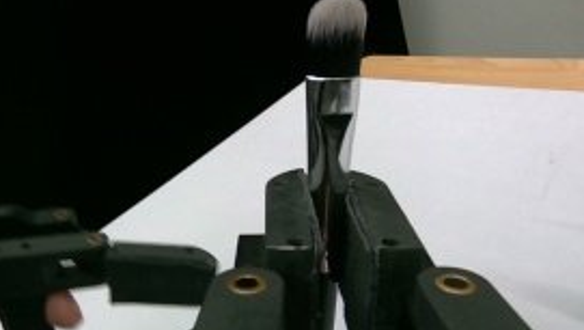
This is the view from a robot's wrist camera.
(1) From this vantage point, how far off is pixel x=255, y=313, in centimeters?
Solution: 6.2
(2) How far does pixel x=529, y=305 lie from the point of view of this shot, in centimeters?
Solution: 25.7
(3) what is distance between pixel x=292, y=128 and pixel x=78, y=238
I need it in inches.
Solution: 15.2
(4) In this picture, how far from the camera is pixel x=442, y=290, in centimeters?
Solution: 6.9
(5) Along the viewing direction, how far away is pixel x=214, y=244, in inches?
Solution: 16.0
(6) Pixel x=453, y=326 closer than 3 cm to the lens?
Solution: no
